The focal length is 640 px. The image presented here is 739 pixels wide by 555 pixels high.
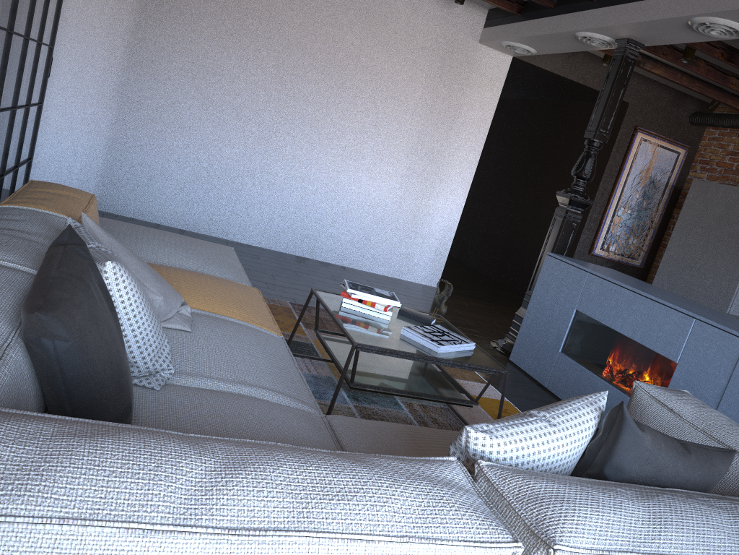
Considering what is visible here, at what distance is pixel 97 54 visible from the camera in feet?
17.0

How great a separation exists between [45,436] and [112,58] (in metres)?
5.08

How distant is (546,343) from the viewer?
4.30 m

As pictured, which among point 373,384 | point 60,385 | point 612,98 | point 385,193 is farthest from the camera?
point 385,193

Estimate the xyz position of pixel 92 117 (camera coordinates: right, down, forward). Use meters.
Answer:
(-2.29, -1.36, 5.29)

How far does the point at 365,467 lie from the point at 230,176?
16.6 feet

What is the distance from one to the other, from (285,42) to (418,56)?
1.25 m

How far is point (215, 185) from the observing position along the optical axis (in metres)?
5.75

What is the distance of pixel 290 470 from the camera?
97 centimetres

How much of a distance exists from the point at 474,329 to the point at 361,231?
1618 mm

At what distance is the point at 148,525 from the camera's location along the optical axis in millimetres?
796

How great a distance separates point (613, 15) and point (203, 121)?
3.36m

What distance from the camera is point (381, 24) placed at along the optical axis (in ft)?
19.0

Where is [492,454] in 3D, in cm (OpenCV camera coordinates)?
(25, 35, 128)

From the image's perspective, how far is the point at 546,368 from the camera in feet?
13.9

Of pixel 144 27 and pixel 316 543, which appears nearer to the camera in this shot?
pixel 316 543

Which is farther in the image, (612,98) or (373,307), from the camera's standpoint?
(612,98)

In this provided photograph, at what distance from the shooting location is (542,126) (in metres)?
8.24

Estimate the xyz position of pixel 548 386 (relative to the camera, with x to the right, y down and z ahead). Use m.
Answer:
(1.17, 0.69, 4.20)

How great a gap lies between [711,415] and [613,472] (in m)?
0.87

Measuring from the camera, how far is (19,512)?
74cm

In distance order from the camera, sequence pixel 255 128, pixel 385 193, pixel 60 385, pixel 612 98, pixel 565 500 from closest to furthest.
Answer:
pixel 565 500 < pixel 60 385 < pixel 612 98 < pixel 255 128 < pixel 385 193

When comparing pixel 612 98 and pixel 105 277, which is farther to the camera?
pixel 612 98
